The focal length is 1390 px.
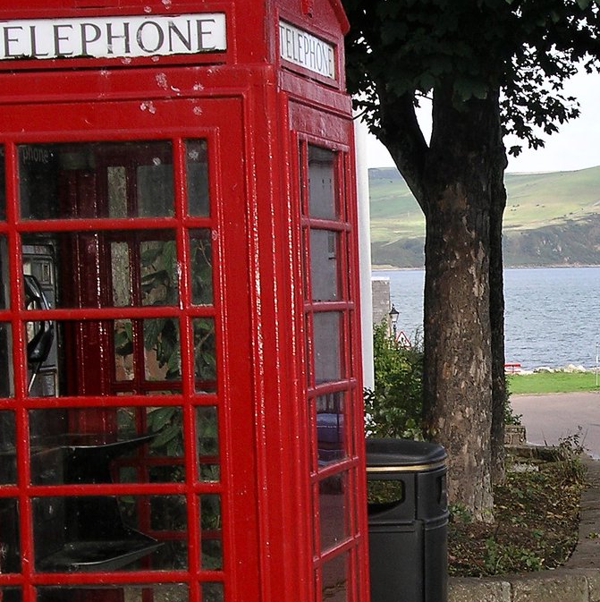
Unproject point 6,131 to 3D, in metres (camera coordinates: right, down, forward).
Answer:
(-0.77, -0.44, 3.74)

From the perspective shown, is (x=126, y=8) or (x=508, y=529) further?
(x=508, y=529)

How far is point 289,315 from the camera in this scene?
3.76 meters

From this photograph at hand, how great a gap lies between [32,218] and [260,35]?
30.5 inches

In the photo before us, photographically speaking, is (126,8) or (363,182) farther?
(363,182)

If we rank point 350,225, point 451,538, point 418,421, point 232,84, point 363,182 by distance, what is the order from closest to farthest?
point 232,84, point 350,225, point 451,538, point 418,421, point 363,182

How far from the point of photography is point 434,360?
9595 millimetres

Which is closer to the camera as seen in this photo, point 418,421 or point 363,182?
point 418,421

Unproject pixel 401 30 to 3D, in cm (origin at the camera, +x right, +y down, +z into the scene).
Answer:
(57, -150, 781)

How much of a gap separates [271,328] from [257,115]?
0.56 m

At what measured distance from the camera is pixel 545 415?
4789cm

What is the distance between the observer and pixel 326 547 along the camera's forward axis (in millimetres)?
4101

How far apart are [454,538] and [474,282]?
5.96ft

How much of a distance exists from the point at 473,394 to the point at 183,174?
20.0 feet

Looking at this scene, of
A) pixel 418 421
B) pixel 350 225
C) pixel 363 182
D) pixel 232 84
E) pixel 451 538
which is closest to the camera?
pixel 232 84

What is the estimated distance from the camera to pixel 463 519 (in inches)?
363

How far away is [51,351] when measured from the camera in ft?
12.8

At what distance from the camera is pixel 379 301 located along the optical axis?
3271 centimetres

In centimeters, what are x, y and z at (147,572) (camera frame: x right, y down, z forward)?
(-41, 74, 378)

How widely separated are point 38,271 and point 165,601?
0.97 meters

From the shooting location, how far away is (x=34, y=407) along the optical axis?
12.3 feet

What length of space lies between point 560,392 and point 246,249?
61.7 metres

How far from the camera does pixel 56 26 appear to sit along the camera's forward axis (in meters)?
3.76
